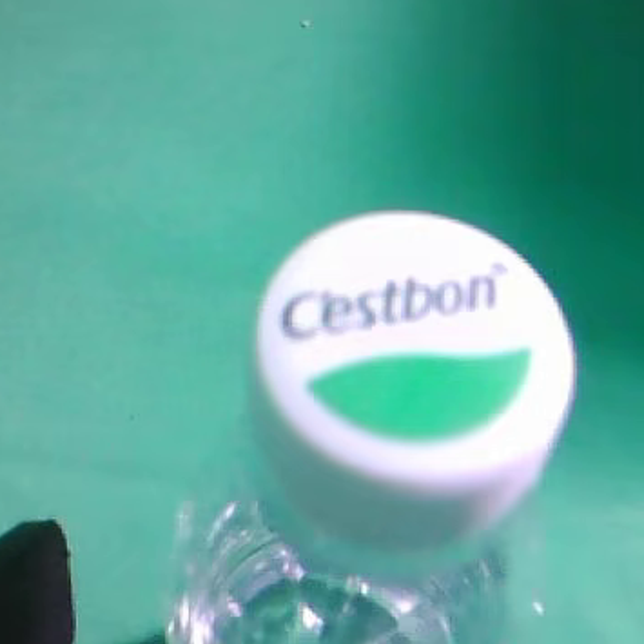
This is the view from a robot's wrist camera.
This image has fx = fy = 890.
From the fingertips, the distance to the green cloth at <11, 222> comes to 0.24 m.
